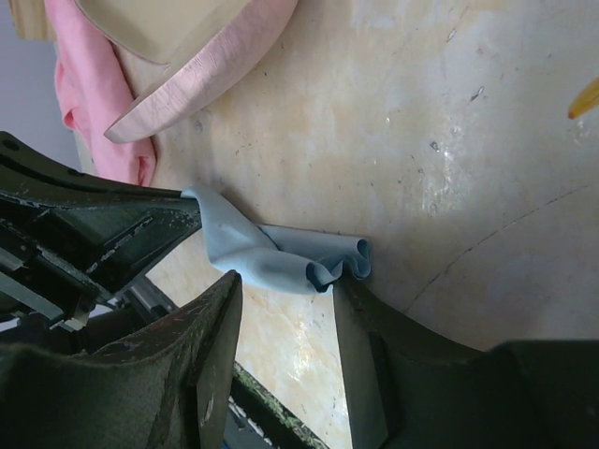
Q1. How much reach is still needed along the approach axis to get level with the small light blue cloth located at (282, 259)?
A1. Approximately 0.6 cm.

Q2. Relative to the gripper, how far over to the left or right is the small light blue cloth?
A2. Maybe 0.3 cm to the left.

